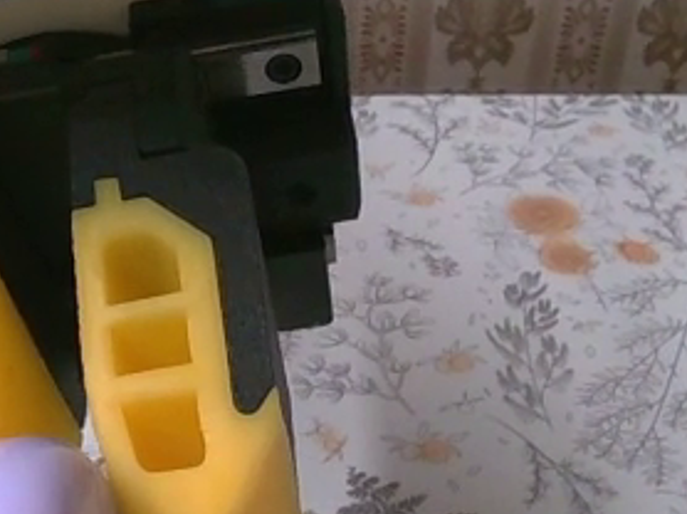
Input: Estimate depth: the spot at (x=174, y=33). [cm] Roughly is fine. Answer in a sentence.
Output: In camera coordinates, the spot at (x=174, y=33) has a depth of 16 cm.
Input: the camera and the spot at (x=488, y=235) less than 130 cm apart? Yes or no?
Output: yes
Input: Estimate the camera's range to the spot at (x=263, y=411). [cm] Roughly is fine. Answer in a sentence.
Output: The camera is separated from the spot at (x=263, y=411) by 12 cm.
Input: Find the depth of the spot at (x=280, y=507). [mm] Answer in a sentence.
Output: The spot at (x=280, y=507) is at a depth of 126 mm.
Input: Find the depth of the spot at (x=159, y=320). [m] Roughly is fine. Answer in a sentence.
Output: The z-distance from the camera to the spot at (x=159, y=320) is 0.13 m.
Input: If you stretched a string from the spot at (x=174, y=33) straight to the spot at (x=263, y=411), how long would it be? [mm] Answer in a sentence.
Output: The spot at (x=174, y=33) and the spot at (x=263, y=411) are 66 mm apart.
